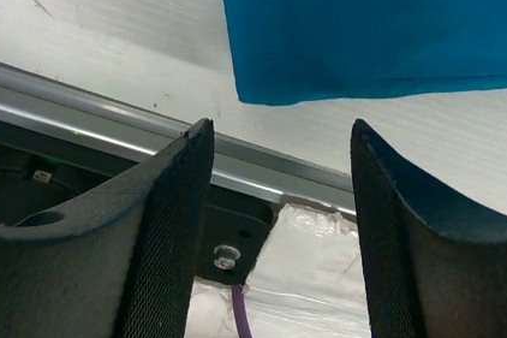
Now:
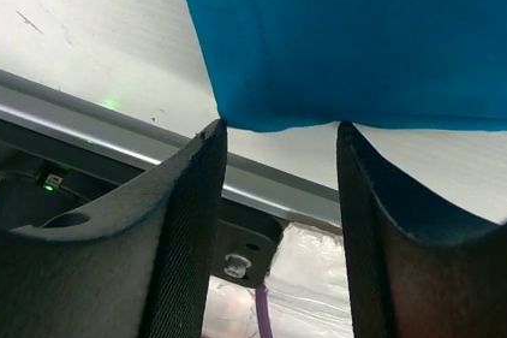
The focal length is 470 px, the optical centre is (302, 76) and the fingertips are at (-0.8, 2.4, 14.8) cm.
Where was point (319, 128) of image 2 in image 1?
[328, 102]
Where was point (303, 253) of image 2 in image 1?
[296, 234]
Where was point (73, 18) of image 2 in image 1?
out of view
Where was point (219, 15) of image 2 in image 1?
out of view
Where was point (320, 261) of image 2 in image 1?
[313, 242]
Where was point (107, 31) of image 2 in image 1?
[124, 12]
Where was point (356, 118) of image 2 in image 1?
[367, 91]
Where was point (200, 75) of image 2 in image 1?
[216, 53]
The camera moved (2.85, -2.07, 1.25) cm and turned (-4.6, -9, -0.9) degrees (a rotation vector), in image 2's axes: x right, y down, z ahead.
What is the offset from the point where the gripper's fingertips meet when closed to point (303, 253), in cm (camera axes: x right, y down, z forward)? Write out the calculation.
In image 1: (296, 234)
Lens distortion: small
With the camera's turn undone = (296, 234) rotated by (4.6, 9, 0.9) degrees = (367, 195)
Shift in x = 367 − 303 = 64 px
Pixels from centre = 367 − 302 = 65 px
Depth = (focal length × move right − pixels from centre × move ahead) / shift = (470 × 2.85 − 65 × 1.25) / 64 = (1339.5 − 81.25) / 64 = 1258.25 / 64 = 19.7 cm
Right of the camera = (x − centre x) × depth / focal length = (303 − 302) × 19.7 / 470 = 0.0 cm
Down from the camera = (y − centre y) × depth / focal length = (253 − 76) × 19.7 / 470 = 7.4 cm
Offset = (right, down, depth) − fingertips = (0.0, 7.4, 19.7) − (-0.8, 2.4, 14.8) = (0.8, 5.0, 4.9) cm
Between the fingers? no
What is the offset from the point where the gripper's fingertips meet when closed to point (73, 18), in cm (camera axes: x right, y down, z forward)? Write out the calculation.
In image 1: out of view, so can't triangulate
Depth by eye ≈ 15.0 cm
Right of the camera = (x − centre x) × depth / focal length = (73 − 302) × 15.0 / 470 = -7.3 cm
Down from the camera = (y − centre y) × depth / focal length = (18 − 76) × 15.0 / 470 = -1.9 cm
Offset = (right, down, depth) − fingertips = (-7.3, -1.9, 15.0) − (-0.8, 2.4, 14.8) = (-6.5, -4.3, 0.2) cm
Between the fingers? no
